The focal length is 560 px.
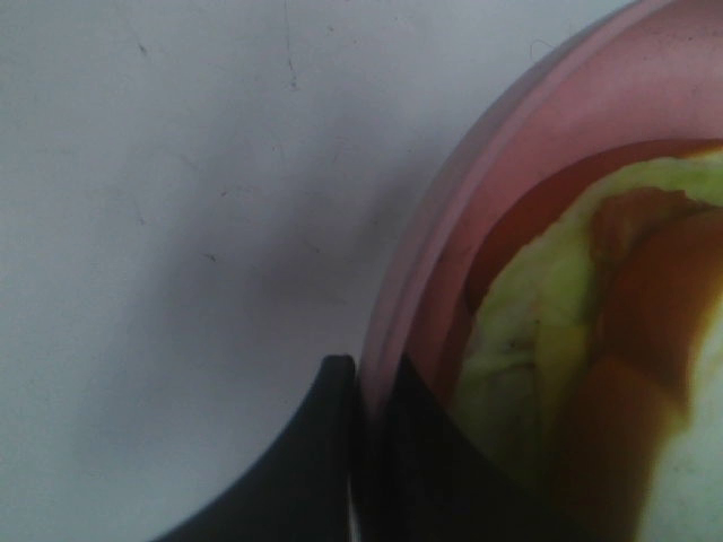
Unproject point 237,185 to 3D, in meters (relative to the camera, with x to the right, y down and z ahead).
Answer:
(-0.050, -0.026, 0.229)

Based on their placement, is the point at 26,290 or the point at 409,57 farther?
the point at 409,57

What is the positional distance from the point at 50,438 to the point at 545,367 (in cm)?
17.3

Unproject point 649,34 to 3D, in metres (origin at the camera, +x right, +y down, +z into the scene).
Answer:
(0.064, -0.047, 0.126)

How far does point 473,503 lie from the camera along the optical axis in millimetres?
67

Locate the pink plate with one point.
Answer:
[508,168]

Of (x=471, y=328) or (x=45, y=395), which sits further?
(x=45, y=395)

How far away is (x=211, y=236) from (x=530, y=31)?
0.198 metres

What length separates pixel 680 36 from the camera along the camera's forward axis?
0.424 feet

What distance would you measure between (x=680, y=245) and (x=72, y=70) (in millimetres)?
201

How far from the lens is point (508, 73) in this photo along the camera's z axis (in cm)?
29.0

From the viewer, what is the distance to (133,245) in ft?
0.695

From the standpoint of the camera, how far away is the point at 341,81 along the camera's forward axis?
0.821 feet

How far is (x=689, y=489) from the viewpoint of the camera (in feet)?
0.333

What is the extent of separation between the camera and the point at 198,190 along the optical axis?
22.2 cm

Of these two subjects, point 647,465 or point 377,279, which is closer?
point 647,465

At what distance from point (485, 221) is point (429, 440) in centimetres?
5.8

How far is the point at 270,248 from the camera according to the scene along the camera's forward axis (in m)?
0.234
